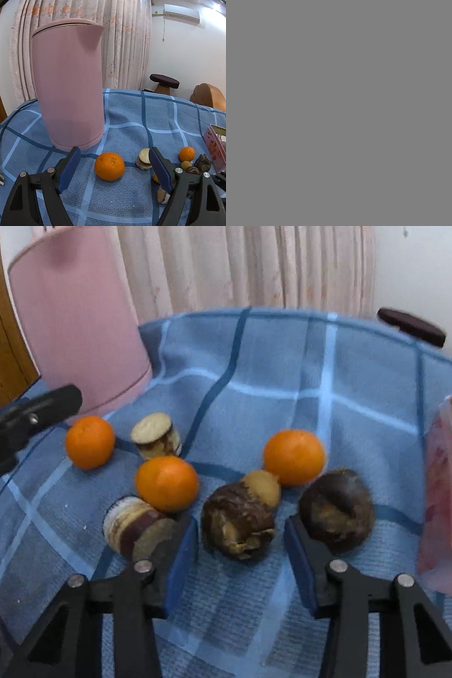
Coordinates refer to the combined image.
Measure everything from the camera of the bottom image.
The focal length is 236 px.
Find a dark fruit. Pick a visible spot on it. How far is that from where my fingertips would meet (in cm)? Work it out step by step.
Where the fingertips would meet: at (240, 527), depth ≈ 12.9 cm
Dark fruit: at (237, 522), depth ≈ 10.1 cm
Forward = object depth - fingertip depth = 10.1 - 12.9 = -2.8 cm
Right of the fingertips ≈ -0.1 cm
Down from the fingertips ≈ -1.1 cm
Distance = sqrt(forward^2 + right^2 + down^2) = sqrt((-2.8)^2 + (-0.1)^2 + (-1.1)^2) = 3.0 cm
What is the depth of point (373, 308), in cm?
167.4
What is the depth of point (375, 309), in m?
1.673
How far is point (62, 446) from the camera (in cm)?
19.7
